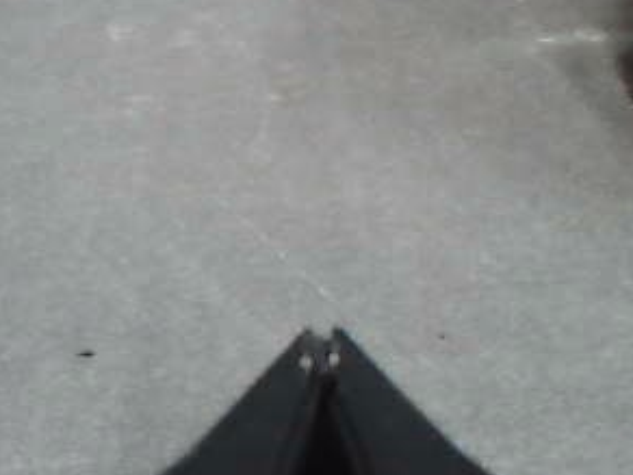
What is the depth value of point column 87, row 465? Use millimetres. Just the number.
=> 253
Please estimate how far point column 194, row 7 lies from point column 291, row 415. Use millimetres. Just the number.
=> 367
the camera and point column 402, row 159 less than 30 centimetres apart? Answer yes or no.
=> no
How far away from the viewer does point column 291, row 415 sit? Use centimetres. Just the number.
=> 10.5
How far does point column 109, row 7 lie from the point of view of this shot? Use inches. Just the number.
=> 17.5
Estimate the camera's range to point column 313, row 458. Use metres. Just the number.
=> 0.113
